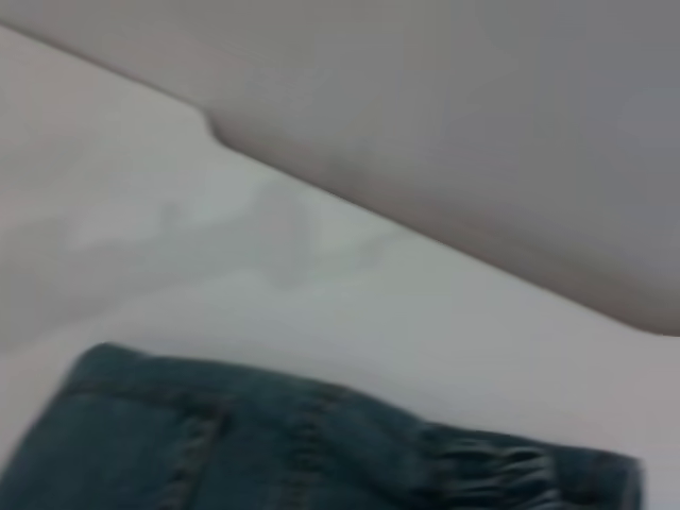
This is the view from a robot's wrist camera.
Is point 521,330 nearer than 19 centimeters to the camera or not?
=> No
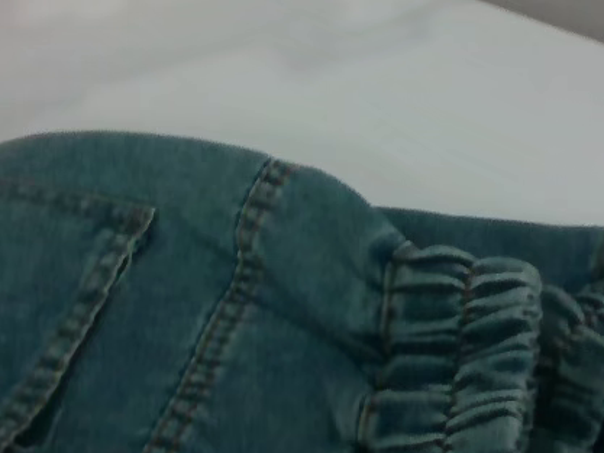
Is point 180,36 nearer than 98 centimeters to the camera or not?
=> Yes
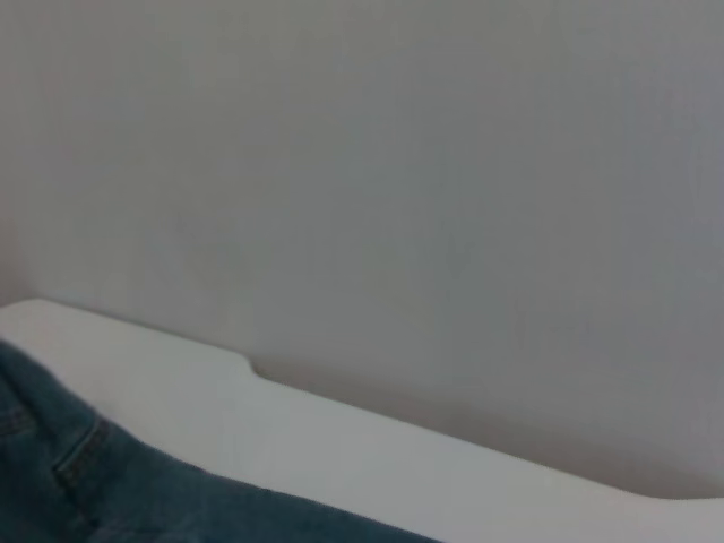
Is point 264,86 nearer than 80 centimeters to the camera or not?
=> Yes
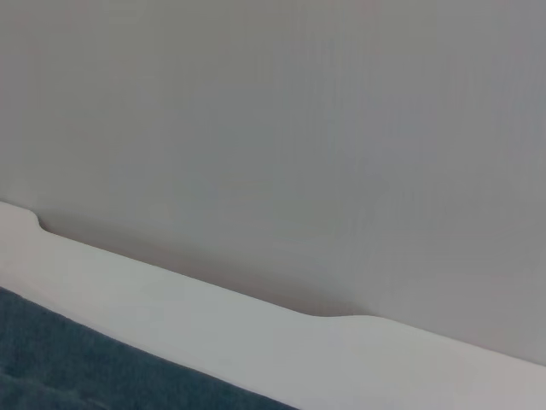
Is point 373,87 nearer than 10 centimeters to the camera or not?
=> No
